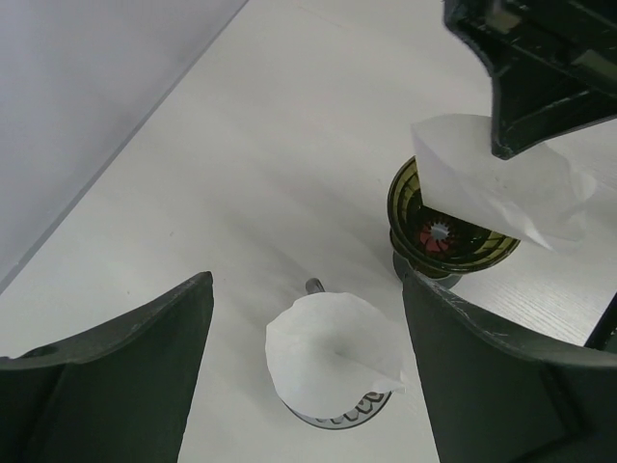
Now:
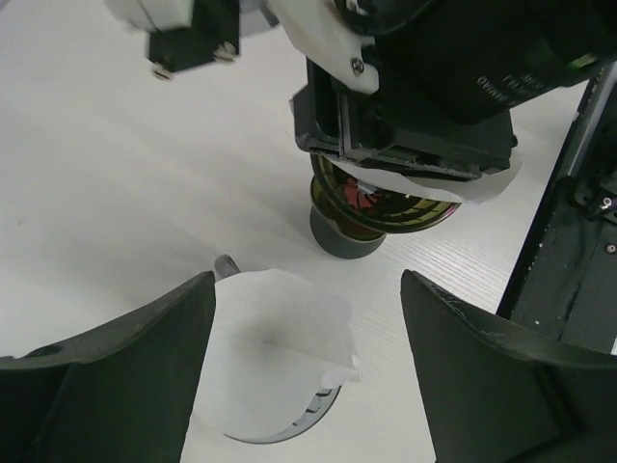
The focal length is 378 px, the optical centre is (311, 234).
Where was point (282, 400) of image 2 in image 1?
[341, 396]
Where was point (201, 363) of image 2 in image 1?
on the gripper
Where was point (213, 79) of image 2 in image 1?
[324, 133]
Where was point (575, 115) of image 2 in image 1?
out of view
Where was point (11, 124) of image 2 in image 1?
[175, 161]
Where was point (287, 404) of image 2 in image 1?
[344, 399]
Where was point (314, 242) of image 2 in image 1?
[393, 277]
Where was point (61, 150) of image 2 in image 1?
[205, 182]
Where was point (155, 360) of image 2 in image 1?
on the gripper
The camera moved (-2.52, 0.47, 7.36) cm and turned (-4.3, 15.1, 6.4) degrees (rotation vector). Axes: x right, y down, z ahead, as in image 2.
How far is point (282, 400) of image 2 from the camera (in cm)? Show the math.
Match in image 1: (341, 396)
Lens distortion: small
Corrected for the turn = (341, 396) rotated by (4.3, -15.1, -6.4) degrees = (257, 366)
Shift in y = 366 - 400 = -34 px
Pixels from centre = 366 - 234 = 132 px
Depth = (focal length × move down - pixels from centre × move ahead) / shift = (378 × 0.47 - 132 × 7.36) / (-34) = (177.66 - 971.52) / (-34) = -793.86 / (-34) = 23.3 cm
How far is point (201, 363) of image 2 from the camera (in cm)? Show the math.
Match in image 1: it moves with the camera, so can't triangulate
Depth by eye ≈ 13.0 cm
